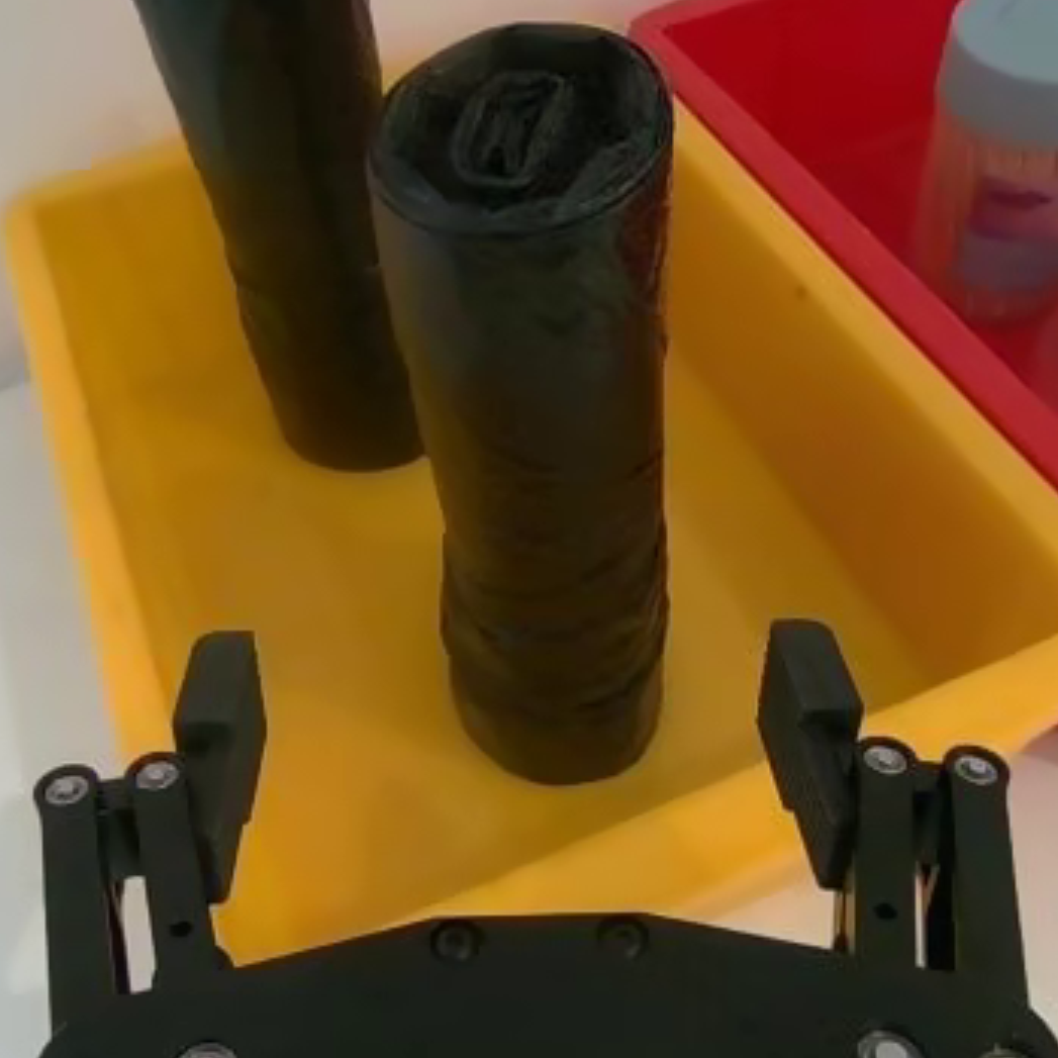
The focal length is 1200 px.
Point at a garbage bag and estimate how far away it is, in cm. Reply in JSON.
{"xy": [522, 147], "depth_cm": 15.8}
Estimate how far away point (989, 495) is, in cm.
22.7
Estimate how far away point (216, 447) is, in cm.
35.0
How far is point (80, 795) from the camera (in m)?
0.147
